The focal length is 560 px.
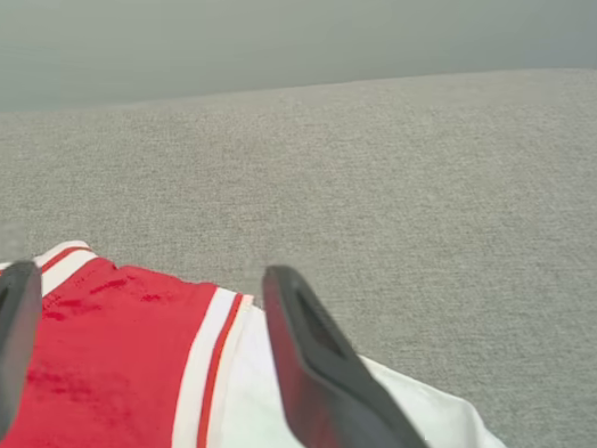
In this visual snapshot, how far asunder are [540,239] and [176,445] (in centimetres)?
20.4

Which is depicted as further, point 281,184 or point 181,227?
point 281,184

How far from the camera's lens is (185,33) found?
59.5cm

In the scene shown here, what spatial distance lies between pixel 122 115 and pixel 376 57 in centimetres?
33.9

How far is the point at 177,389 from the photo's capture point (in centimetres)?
20.4

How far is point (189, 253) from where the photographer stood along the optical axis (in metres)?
0.277

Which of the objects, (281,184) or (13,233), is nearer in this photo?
(13,233)

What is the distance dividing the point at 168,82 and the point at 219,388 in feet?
1.604

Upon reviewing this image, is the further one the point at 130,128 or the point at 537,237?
the point at 130,128

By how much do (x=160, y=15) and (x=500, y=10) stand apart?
0.344m

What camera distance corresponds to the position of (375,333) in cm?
25.3

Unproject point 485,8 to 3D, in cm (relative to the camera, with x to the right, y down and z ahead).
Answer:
(18.2, -21.7, 63.5)

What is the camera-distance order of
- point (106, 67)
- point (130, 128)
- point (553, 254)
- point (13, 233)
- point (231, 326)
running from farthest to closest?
1. point (106, 67)
2. point (130, 128)
3. point (553, 254)
4. point (13, 233)
5. point (231, 326)

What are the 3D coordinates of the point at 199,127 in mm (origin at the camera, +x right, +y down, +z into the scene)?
(-66, -67, 384)

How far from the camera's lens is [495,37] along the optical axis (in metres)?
0.657

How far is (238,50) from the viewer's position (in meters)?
0.618

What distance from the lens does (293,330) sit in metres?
0.092

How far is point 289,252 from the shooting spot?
28.4 cm

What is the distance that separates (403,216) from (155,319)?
0.476 ft

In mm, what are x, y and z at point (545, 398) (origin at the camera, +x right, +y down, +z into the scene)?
(89, 65, 240)

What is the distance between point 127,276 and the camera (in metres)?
0.244

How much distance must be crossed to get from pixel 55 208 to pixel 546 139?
293 millimetres

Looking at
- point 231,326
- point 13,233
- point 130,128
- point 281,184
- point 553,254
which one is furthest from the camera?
point 130,128
